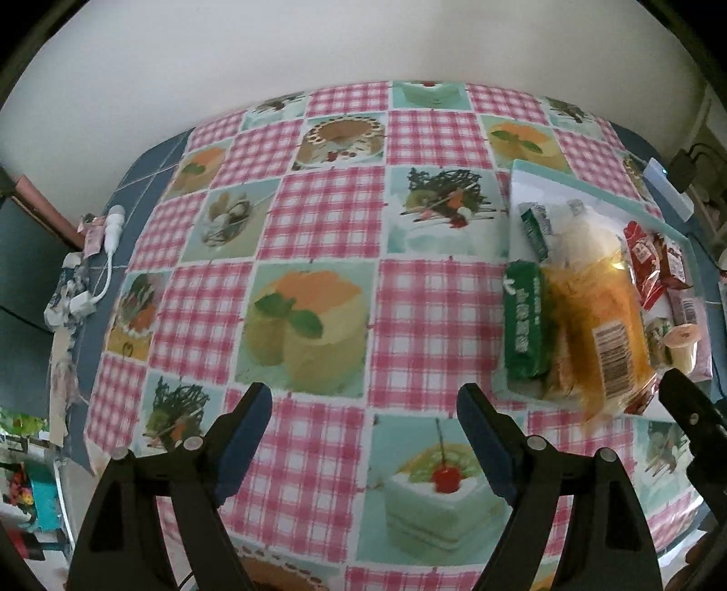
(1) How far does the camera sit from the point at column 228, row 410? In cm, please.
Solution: 20.5 centimetres
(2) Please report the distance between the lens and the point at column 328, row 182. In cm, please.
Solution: 27.9 centimetres
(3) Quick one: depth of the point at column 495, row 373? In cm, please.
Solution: 18.4 centimetres
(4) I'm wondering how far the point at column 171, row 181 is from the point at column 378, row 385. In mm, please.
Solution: 470 millimetres
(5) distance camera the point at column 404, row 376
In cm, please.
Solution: 19.5 centimetres
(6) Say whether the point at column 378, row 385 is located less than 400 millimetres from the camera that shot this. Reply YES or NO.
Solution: YES
